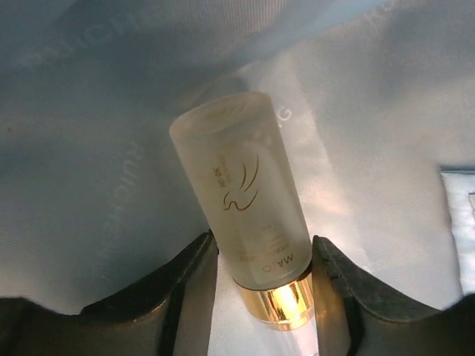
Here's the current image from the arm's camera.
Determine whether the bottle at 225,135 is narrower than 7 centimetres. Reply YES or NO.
YES
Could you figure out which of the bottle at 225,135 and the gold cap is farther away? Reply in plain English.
The gold cap is farther.
